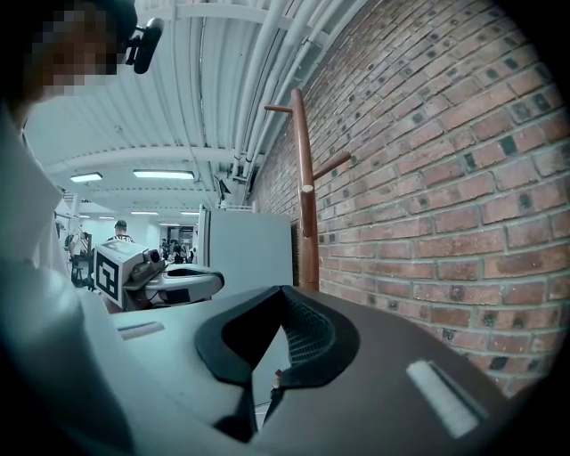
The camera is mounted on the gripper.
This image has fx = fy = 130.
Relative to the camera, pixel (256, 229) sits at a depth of 30 in.
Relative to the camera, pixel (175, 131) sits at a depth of 57 in.
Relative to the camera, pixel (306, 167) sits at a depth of 9 in.
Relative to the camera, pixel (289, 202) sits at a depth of 41 in.
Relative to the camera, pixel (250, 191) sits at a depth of 120 in.
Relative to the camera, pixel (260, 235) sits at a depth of 30 in.
